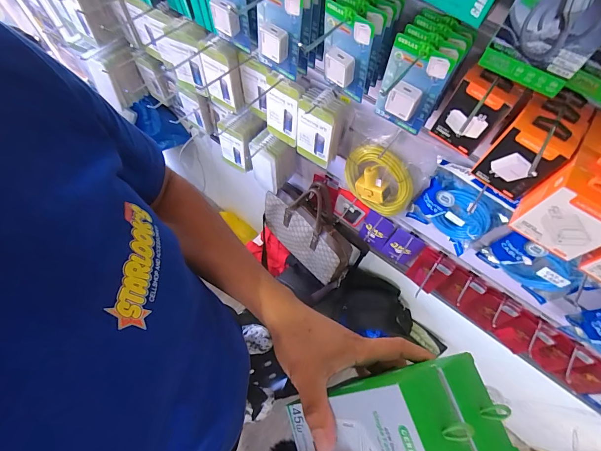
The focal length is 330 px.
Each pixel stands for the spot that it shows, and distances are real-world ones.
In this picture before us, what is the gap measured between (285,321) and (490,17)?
46.1 centimetres

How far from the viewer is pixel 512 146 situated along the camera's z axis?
41.4cm

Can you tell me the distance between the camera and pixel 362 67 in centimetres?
50.6

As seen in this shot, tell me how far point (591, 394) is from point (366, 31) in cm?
101.2

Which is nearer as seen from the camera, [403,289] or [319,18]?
[319,18]

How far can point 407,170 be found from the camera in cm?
70.0

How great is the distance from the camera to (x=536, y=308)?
77.2cm

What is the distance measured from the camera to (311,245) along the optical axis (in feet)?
3.547

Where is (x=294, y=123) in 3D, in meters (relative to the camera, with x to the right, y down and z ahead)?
(-0.013, -0.236, 0.761)

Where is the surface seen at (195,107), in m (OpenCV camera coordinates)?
(-0.303, -0.340, 0.951)

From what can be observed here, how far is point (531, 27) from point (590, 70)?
8.4 centimetres

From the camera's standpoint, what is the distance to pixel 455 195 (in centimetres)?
66.1

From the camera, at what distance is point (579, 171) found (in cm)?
36.8

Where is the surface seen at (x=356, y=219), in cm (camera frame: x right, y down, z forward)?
(17.2, -1.7, 100.3)

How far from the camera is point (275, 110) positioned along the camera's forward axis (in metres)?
0.768

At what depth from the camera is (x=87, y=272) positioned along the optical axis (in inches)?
7.60

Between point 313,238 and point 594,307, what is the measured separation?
2.239ft

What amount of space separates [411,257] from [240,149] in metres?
0.580

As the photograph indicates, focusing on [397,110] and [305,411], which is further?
[397,110]

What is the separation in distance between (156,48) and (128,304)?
86.6 centimetres

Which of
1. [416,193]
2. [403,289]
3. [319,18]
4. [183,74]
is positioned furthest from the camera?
[403,289]

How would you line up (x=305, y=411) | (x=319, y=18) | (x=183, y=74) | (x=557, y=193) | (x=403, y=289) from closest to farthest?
(x=305, y=411)
(x=557, y=193)
(x=319, y=18)
(x=183, y=74)
(x=403, y=289)

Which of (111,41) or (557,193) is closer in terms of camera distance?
(557,193)
